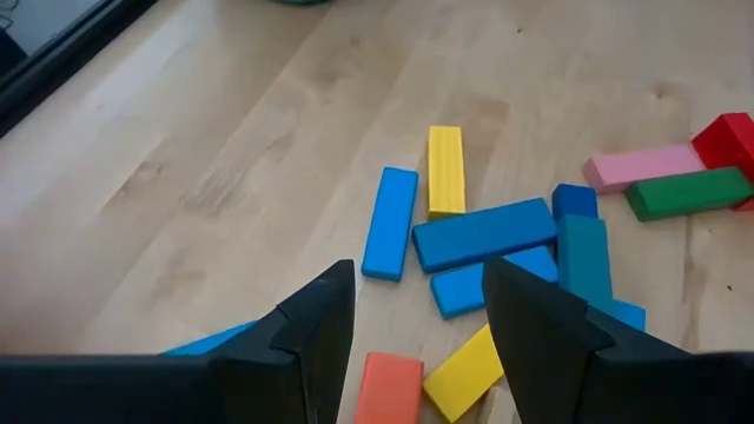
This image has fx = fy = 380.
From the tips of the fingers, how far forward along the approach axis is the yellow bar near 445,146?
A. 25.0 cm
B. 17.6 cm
B. 17.6 cm
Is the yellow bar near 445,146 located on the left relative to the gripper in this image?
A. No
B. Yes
A. No
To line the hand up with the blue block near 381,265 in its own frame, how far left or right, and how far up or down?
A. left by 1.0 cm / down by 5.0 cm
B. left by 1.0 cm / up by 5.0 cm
A. left by 1.0 cm / down by 5.0 cm
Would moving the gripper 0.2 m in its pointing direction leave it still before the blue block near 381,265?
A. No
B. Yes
A. No
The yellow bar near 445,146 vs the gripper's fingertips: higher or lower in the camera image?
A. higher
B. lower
A. higher
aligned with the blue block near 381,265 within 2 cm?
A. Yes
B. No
B. No
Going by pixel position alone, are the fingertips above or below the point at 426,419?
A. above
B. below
A. above
